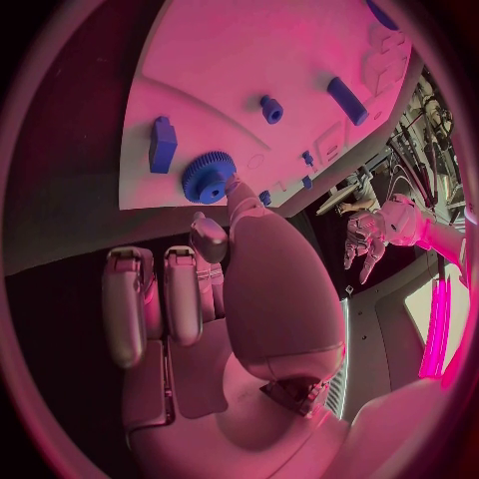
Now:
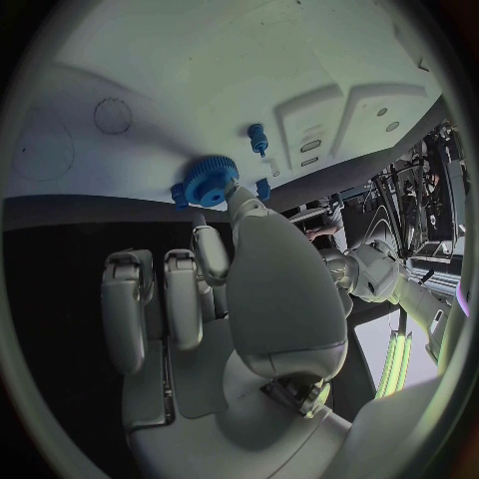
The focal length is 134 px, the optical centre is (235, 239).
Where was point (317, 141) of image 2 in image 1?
[335, 146]
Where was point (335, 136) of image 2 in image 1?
[344, 137]
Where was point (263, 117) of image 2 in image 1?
[309, 146]
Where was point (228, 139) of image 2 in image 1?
[293, 161]
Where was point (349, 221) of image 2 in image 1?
[378, 188]
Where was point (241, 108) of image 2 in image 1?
[301, 147]
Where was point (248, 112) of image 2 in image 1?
[303, 147]
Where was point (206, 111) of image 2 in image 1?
[288, 152]
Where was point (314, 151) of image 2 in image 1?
[334, 151]
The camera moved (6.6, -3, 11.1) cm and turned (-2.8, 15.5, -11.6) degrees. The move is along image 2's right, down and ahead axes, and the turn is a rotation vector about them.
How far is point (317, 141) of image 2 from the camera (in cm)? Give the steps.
Match in image 1: (335, 146)
Lens distortion: too large to triangulate
Depth ≈ 11.0 cm
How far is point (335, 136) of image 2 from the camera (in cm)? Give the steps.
Match in image 1: (344, 137)
Lens distortion: too large to triangulate
Depth ≈ 10.8 cm
